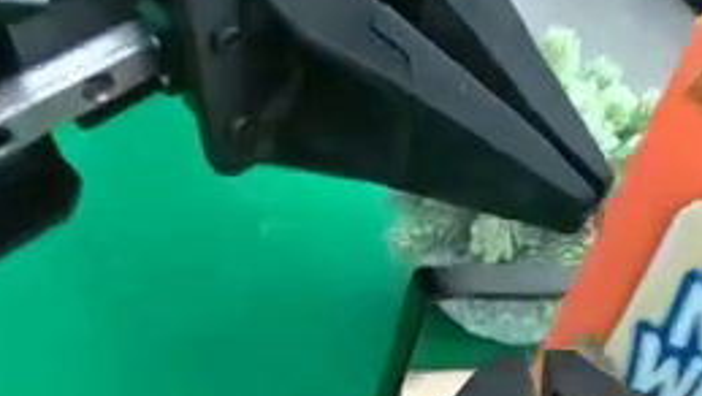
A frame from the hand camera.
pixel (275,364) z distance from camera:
41.1cm
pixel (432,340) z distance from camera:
21.9cm
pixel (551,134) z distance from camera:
15.5cm
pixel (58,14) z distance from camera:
17.1cm
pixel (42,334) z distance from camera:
40.1cm
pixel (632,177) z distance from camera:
14.0cm
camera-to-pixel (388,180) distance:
17.6cm
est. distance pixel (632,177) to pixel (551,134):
2.0cm
